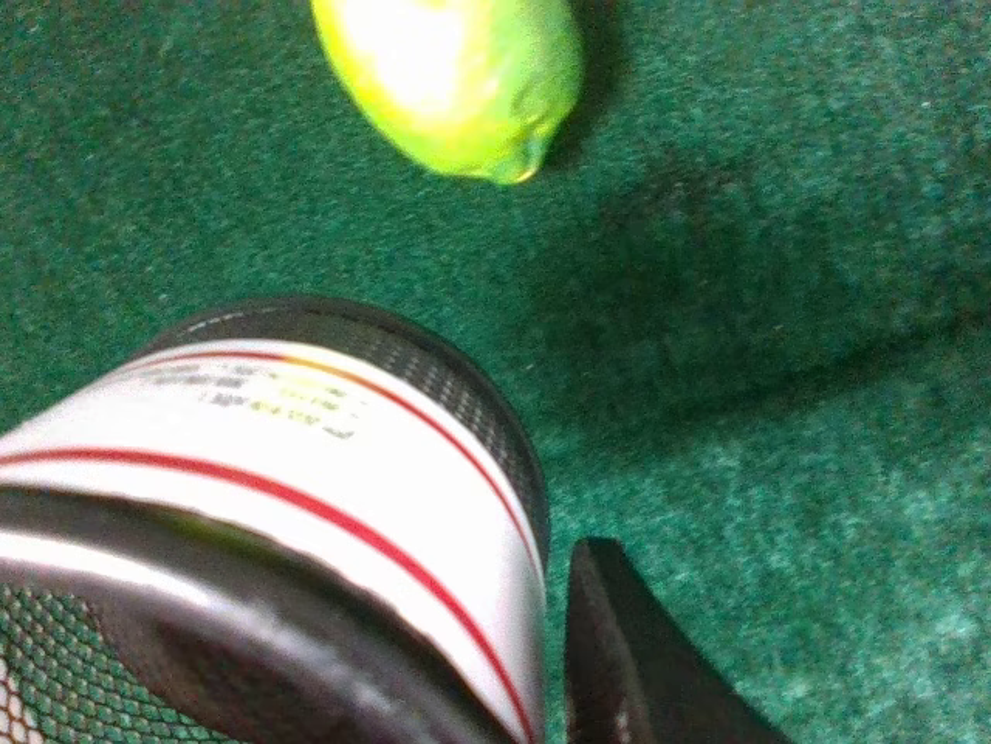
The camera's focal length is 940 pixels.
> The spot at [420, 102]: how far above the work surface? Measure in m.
~0.053m
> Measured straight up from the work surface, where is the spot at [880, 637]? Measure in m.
~0.000m
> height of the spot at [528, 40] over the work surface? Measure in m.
~0.054m
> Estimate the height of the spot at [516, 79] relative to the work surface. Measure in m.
~0.054m
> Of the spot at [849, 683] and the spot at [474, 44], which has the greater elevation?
the spot at [474, 44]
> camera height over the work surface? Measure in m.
~0.303m
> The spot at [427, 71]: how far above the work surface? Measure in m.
~0.057m
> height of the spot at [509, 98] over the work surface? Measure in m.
~0.053m
